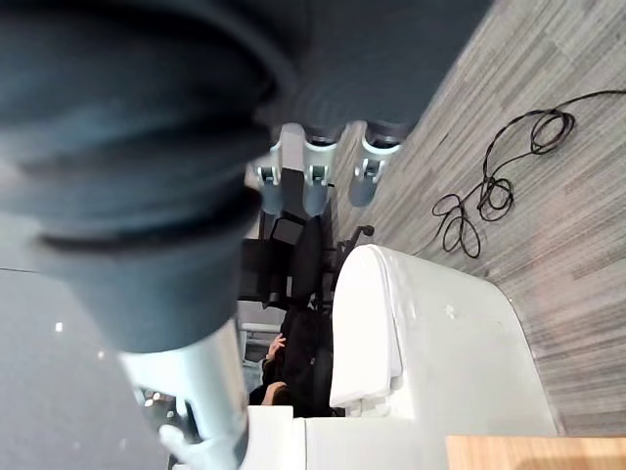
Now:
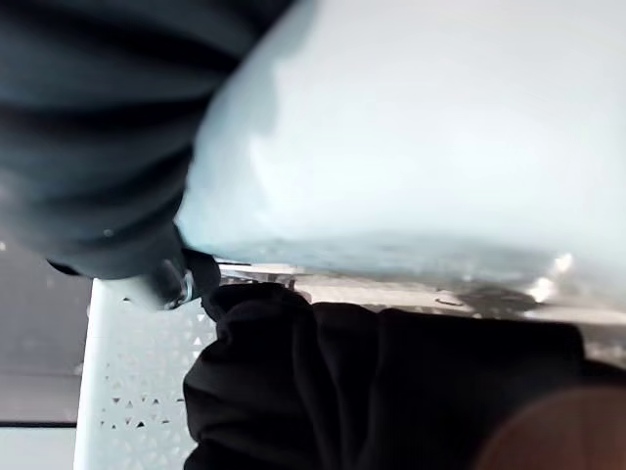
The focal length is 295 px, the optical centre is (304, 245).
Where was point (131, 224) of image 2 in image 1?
on the gripper
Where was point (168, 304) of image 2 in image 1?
on the gripper
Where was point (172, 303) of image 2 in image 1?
on the gripper
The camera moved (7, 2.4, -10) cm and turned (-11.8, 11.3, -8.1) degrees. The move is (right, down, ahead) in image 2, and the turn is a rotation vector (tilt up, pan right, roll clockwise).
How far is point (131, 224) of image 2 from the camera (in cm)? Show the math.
Match in image 1: it moves with the camera, so can't triangulate
Depth by eye ≈ 7.4 cm
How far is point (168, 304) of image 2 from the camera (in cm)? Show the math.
Match in image 1: it moves with the camera, so can't triangulate
Depth by eye ≈ 10.6 cm
